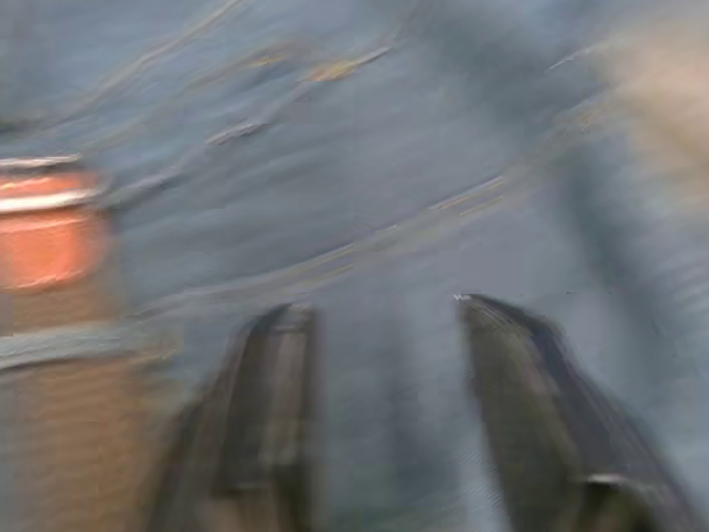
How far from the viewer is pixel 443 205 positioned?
0.557 ft

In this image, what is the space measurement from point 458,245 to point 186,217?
3.85 inches

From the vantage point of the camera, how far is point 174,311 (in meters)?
0.167

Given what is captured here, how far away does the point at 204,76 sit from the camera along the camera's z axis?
0.714 ft

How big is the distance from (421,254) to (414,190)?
24 millimetres

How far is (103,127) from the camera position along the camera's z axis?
0.220 m

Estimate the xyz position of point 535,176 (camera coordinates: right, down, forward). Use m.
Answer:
(0.059, -0.029, 0.169)

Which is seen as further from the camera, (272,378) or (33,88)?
(33,88)

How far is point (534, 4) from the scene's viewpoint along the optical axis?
0.206 meters

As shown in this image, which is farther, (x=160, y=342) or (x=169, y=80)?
(x=169, y=80)

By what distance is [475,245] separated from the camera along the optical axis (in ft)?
0.531

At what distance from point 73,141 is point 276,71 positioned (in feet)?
0.298

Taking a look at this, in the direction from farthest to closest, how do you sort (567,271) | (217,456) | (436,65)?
(436,65), (567,271), (217,456)

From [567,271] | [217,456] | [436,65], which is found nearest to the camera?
[217,456]

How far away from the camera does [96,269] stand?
0.577 feet

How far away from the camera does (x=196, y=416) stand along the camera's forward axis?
6.6 cm

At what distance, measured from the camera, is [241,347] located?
0.075 m

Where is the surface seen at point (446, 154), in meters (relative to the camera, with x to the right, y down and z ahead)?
(0.031, -0.038, 0.178)

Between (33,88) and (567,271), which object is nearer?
(567,271)

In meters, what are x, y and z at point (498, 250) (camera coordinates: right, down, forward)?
(0.044, -0.005, 0.160)

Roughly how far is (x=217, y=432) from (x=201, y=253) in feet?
0.409

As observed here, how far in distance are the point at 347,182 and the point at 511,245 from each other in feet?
0.191

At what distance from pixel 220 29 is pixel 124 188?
89 mm
